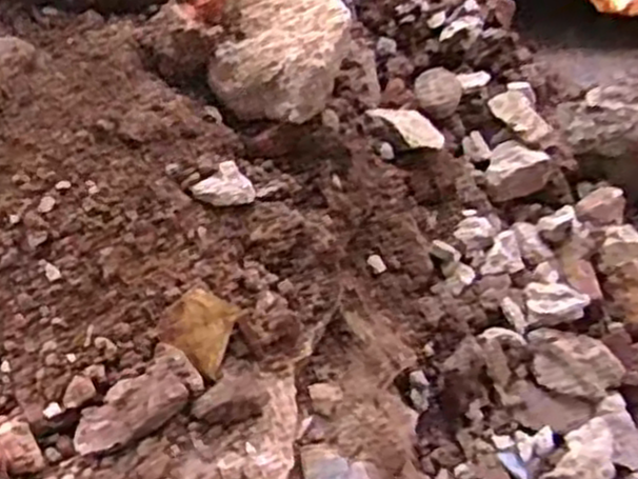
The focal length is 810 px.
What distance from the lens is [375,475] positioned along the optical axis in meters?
0.814

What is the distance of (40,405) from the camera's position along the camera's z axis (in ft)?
2.321

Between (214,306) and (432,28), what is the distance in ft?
1.854

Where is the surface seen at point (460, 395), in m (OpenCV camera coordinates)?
(0.169, 0.191, 1.005)

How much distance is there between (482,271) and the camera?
110.3 centimetres

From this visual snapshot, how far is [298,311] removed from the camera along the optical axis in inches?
33.31

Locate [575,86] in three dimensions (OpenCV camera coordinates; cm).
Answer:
(35.3, -20.9, 123.9)

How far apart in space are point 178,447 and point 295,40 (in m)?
0.449

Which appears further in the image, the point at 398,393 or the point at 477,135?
the point at 477,135

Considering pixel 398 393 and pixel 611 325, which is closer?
pixel 398 393

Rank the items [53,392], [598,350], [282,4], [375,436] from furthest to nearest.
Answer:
[598,350] → [282,4] → [375,436] → [53,392]

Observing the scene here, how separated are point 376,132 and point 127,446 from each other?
530 millimetres

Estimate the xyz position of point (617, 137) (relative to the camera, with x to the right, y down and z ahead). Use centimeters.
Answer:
(40.7, -13.6, 122.2)

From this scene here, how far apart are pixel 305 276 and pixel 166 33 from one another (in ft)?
0.988

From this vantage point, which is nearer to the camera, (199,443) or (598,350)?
(199,443)

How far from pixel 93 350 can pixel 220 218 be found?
19.7cm

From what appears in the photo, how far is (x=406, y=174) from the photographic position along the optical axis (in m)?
1.060

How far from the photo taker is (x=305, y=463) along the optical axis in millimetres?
784

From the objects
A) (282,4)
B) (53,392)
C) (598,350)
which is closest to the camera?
(53,392)

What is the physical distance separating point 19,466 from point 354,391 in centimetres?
35.5

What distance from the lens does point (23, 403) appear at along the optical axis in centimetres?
70.4

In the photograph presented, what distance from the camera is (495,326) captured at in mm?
1067

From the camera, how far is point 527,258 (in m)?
1.142
